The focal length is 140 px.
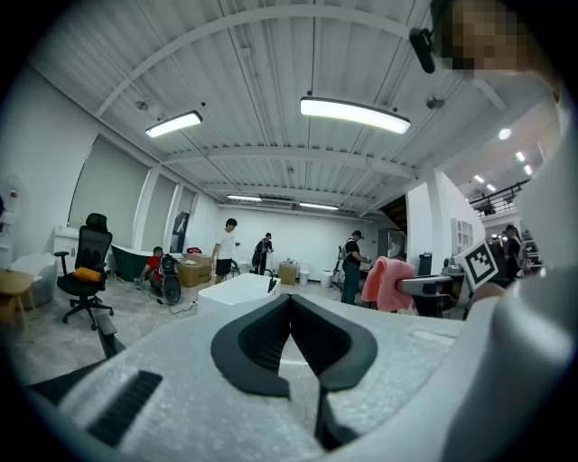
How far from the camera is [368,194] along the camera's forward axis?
347.9cm

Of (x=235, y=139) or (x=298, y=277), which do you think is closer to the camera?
(x=235, y=139)

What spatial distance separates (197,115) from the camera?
3.891 feet

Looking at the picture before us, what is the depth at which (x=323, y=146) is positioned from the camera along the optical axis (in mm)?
2050

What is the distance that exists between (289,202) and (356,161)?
278.9cm

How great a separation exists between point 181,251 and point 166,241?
0.874 metres

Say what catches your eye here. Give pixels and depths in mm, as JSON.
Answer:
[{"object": "bathtub", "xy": [237, 291], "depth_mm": 1576}]

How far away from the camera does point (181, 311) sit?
1.516 metres

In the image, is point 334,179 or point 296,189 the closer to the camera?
point 334,179

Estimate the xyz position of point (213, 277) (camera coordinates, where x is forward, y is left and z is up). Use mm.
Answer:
(3427, 2123, -1471)

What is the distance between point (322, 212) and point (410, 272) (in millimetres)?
4921

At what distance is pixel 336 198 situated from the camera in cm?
369.6

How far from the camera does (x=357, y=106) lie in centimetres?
95.6

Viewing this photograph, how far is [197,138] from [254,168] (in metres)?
1.370

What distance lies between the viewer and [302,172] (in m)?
2.966

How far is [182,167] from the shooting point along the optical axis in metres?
3.036

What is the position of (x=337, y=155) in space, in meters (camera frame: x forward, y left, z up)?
(2.081, -0.817, 1.182)

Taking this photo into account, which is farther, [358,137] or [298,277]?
[298,277]
